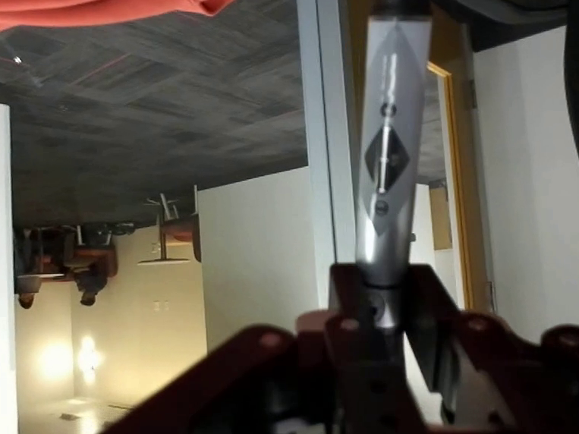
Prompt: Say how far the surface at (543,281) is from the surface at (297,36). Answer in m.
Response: approx. 1.39 m

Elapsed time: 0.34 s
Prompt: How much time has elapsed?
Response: The elapsed time is 0.34 s.

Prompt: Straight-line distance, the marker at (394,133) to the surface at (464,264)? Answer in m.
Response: approx. 2.22 m

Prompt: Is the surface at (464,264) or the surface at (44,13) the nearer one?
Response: the surface at (44,13)

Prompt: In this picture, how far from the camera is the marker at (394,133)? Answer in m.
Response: approx. 0.15 m

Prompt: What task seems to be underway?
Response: The gripper seems to be holding up a silver-grey cylindrical object, perhaps to move it or hand it over.

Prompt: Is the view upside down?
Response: Yes, the floor is at the top of the image and the room appears inverted.

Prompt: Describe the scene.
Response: A dark gripper in the foreground holds a silver-grey cylindrical object with a black diamond design. Behind it is an upside-down indoor room with grey patterned carpet, white partitions and a wood-framed doorway. People are seated in the distance near bright lights on a wall.

